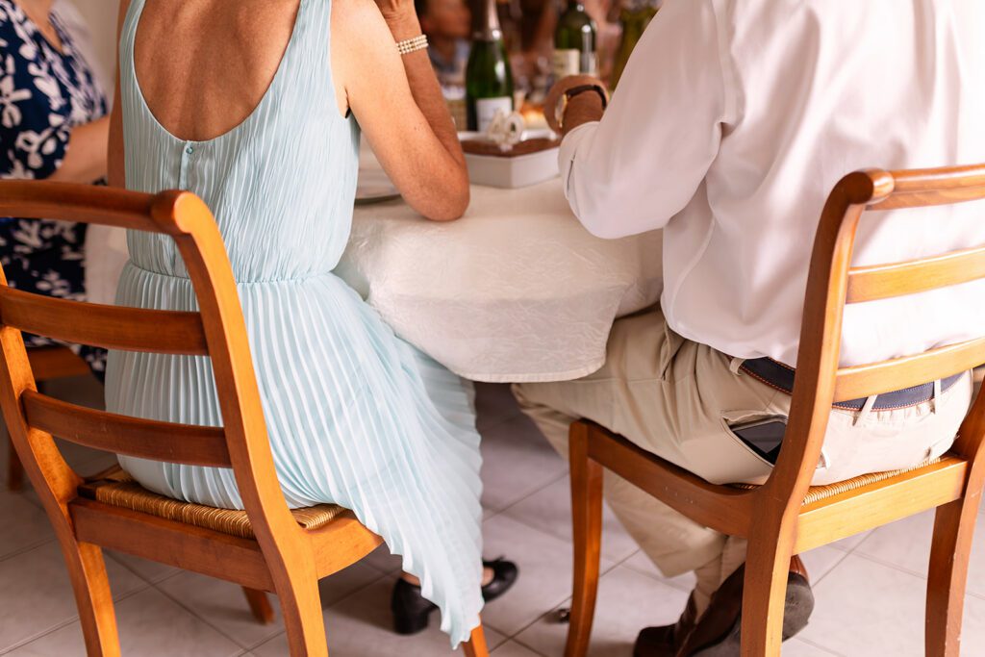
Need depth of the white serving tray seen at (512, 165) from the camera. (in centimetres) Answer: 241.7cm or so.
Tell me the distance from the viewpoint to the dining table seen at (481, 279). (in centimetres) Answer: It's 212.2cm away.
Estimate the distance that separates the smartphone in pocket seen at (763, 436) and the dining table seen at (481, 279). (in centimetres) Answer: Roughly 48.5cm in a straight line.
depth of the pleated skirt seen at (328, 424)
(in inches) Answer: 79.8in or so.
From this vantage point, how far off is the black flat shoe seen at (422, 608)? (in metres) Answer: About 2.554m.
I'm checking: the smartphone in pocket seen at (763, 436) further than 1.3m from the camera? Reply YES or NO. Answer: YES
